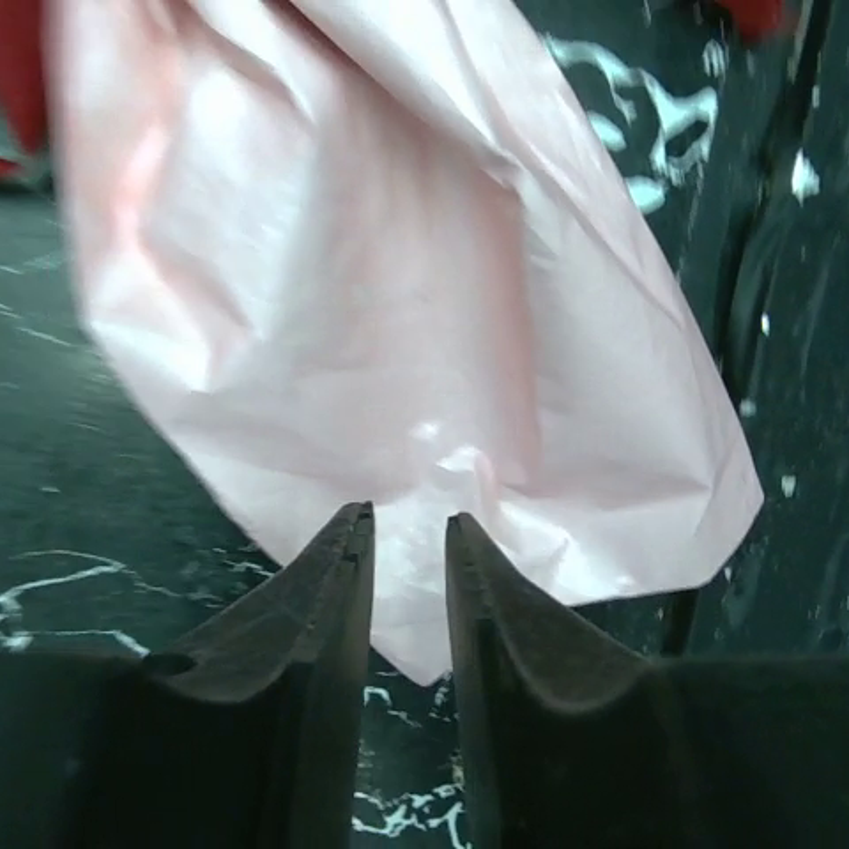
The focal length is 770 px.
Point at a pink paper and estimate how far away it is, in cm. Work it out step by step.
Position in the image: (391, 326)
Opposite edges: (138, 402), (622, 181)
Apparent span = √((622 - 138)² + (402 - 181)²) = 532 px
Real span ≈ 11.5 cm
Depth = focal length × real span / apparent span = 770 × 11.5 / 532 = 16.6 cm
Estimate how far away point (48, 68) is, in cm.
16.3
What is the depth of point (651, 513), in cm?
18.8
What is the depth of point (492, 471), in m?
0.191
